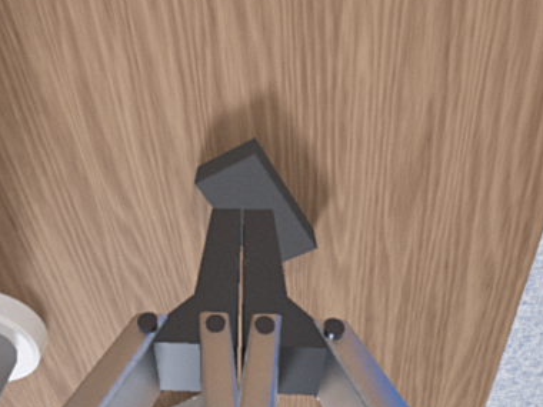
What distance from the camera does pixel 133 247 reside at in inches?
11.77

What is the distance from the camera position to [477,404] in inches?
16.62

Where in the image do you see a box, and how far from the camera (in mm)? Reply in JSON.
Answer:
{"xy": [256, 187], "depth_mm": 249}

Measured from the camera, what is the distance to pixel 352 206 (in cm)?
28.6

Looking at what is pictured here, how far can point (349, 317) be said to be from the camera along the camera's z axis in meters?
0.35

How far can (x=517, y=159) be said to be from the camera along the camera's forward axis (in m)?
0.27

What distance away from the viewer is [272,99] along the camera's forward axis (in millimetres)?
239

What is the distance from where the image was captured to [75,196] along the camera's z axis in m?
0.27
